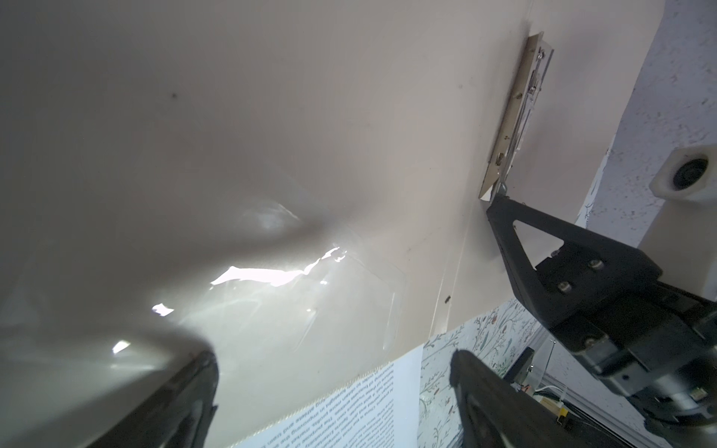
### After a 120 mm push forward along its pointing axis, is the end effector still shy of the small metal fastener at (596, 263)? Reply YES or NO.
NO

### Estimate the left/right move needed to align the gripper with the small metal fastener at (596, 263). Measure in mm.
Right 158 mm

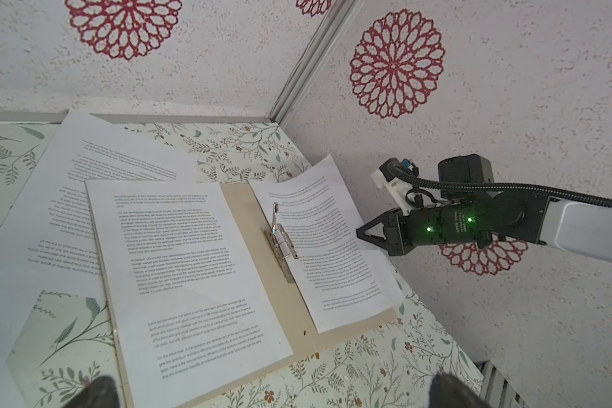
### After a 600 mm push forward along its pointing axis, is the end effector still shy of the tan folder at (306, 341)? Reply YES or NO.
NO

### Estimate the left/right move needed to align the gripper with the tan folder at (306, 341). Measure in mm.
Right 41 mm

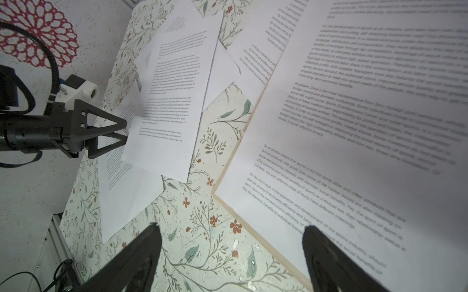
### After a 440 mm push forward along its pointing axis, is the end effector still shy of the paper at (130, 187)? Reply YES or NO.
NO

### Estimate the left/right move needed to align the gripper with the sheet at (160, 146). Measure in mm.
Left 138 mm

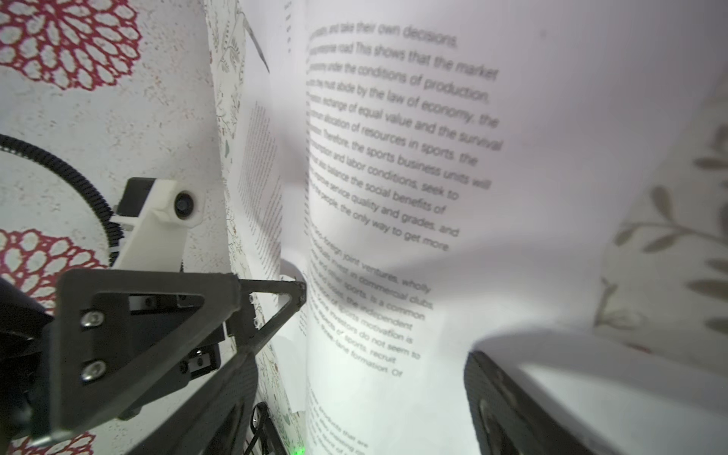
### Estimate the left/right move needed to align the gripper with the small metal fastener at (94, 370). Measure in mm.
Left 114 mm

